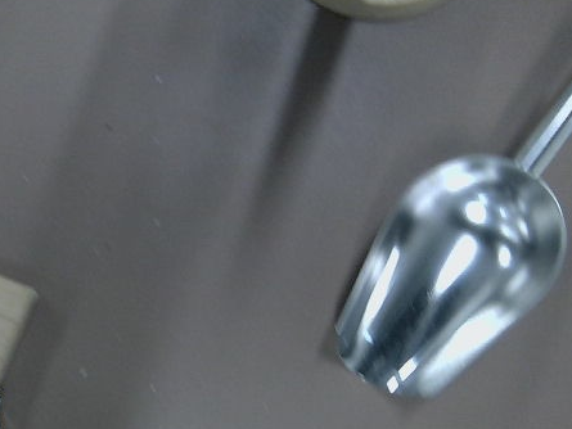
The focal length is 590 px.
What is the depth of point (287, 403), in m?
0.362
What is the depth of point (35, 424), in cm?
35.6
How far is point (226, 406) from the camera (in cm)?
36.1
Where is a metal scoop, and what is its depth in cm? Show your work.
Position in the image: (467, 253)
Opposite edges: (446, 162), (553, 280)
Size in pixels = √((553 - 446)² + (280 - 162)²) = 159 px
True size ≈ 9.0 cm
Distance from the camera = focal length × true size / size in pixels = 590 × 9.0 / 159 = 33.4 cm
